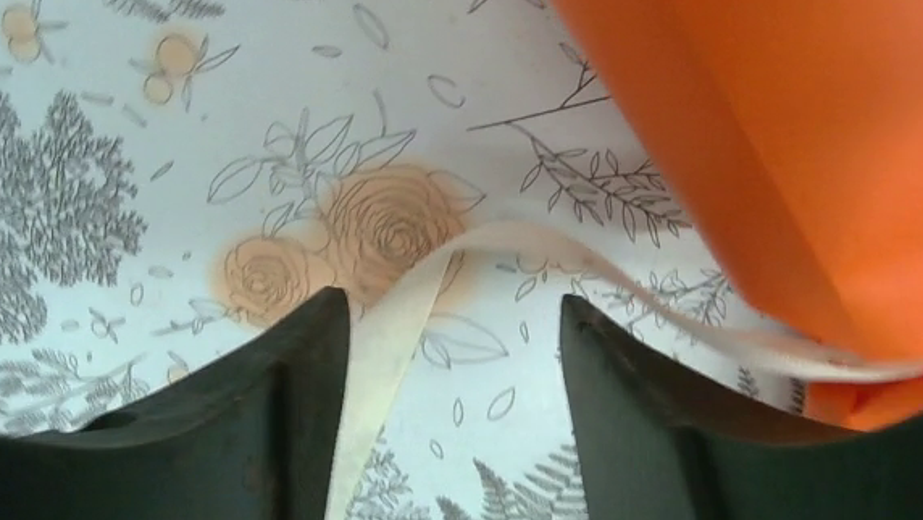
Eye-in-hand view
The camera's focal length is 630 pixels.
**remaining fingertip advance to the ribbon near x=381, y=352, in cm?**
The ribbon near x=381, y=352: 0.9 centimetres.

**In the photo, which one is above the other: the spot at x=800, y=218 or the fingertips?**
The spot at x=800, y=218 appears above the fingertips in the photo.

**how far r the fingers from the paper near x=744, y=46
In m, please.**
About 0.087 metres from the paper near x=744, y=46.

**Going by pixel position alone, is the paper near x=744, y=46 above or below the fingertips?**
The paper near x=744, y=46 appears above the fingertips in the photo.

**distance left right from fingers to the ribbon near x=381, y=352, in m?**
Something like 0.021 metres to the left.

